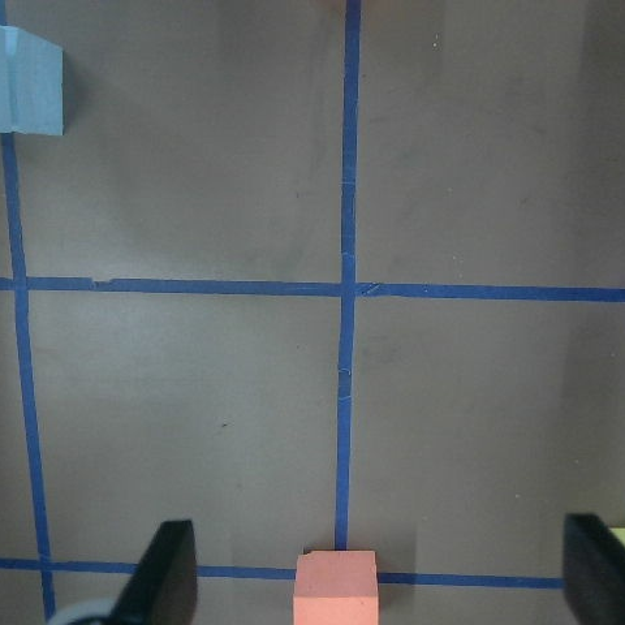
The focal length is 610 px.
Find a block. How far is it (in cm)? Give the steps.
Position in the image: (335, 589)
Opposite edges: (294, 587), (376, 587)
Apparent size = 376 - 294 = 82 px
Physical size ≈ 6.0 cm
Depth = focal length * physical size / apparent size = 610 * 6.0 / 82 = 44.6 cm
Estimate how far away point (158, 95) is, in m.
0.420
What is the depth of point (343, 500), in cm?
48.0
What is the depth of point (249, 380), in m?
0.462
